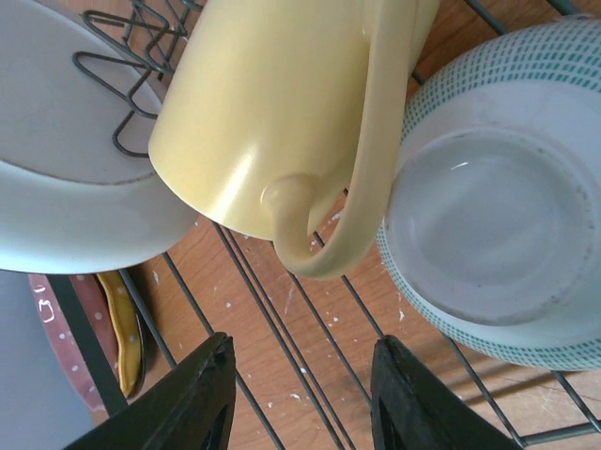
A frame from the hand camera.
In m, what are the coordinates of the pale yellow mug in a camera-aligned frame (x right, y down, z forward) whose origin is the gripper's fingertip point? (-0.006, -0.069, 0.017)
